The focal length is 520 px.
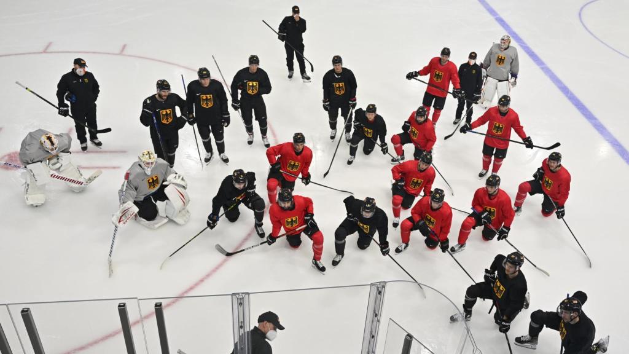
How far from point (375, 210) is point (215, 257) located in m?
1.58

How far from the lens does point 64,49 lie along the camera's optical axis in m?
8.51

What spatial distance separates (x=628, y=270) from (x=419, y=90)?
3.96 m

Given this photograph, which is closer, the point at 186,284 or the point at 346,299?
the point at 346,299

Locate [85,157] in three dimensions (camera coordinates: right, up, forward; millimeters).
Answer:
(-2725, 230, 6191)

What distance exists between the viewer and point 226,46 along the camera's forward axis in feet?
29.4

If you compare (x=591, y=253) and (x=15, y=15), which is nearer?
(x=591, y=253)

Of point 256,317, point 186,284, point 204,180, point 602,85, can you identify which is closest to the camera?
point 256,317

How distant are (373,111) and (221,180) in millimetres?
1910

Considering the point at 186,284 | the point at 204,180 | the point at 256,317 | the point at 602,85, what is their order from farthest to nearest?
the point at 602,85
the point at 204,180
the point at 186,284
the point at 256,317

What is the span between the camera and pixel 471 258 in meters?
5.11

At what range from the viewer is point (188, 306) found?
314 cm

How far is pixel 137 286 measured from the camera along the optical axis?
15.1ft

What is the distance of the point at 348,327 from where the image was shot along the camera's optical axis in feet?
11.4

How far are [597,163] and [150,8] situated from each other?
820 cm

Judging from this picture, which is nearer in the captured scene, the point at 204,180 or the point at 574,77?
the point at 204,180

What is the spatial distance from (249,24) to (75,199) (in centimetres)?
539

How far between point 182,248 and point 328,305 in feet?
7.11

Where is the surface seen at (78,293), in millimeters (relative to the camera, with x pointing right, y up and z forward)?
(-2055, -1013, 4523)

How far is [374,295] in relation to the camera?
129 inches

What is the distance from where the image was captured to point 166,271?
475 cm

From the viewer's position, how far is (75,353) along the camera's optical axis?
338 centimetres

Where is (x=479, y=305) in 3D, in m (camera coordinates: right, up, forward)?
(1.47, -1.14, 4.63)
